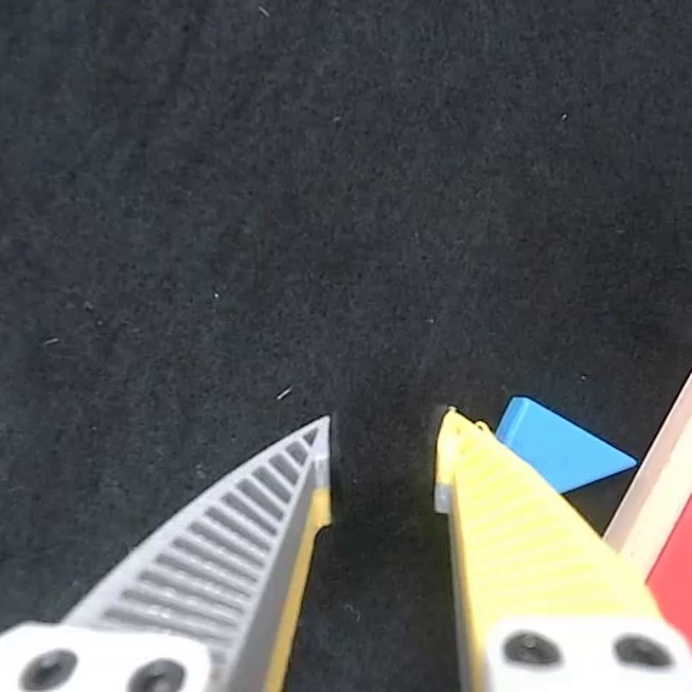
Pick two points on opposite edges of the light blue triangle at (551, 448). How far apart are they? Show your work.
Actual size ≈ 2.9 cm
Edge pixels: (501, 419), (603, 479)
Size in pixels = √((603 - 501)² + (479 - 419)²) = 118 px
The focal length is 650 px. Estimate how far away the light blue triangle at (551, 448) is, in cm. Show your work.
Distance = focal length · actual size / size in pixels = 650 · 2.9 / 118 = 16.0 cm
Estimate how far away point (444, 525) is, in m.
0.156
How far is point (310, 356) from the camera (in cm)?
15.4
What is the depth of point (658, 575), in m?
0.149
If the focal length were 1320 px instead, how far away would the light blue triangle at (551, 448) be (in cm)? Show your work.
Distance = focal length · actual size / size in pixels = 1320 · 2.9 / 118 = 32.4 cm
